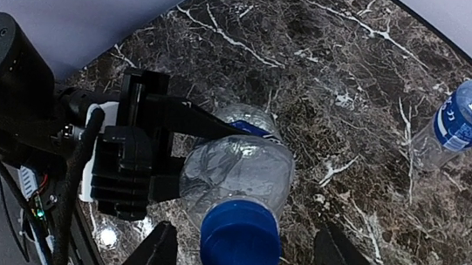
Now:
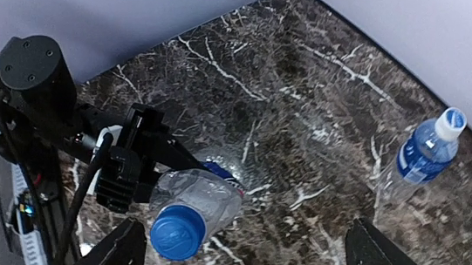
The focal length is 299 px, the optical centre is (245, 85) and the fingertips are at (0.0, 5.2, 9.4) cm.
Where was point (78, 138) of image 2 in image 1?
[68, 131]
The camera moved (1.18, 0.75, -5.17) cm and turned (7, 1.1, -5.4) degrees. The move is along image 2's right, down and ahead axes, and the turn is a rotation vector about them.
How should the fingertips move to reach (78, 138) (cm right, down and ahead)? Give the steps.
In image 1: (68, 131)
Lens distortion: noticeable, but triangulation still works here
With the camera's turn undone = (68, 131) rotated by (-7, -1.1, 5.4) degrees = (50, 152)
Parallax in x = 50 − 78 = -28 px
Pixels from centre = 50 − 245 = -195 px
Depth = (focal length × move right − pixels from centre × move ahead) / parallax = (299 × 1.18 − (-195) × (-5.17)) / (-28) = (352.82 − 1008.15) / (-28) = -655.33 / (-28) = 23.4 cm
Right of the camera ≈ -14.7 cm
Down from the camera ≈ 4.7 cm
Offset = (right, down, depth) − fingertips = (-14.7, 4.7, 23.4) − (0.0, 5.2, 9.4) = (-14.7, -0.5, 14.0) cm
Between the fingers? no
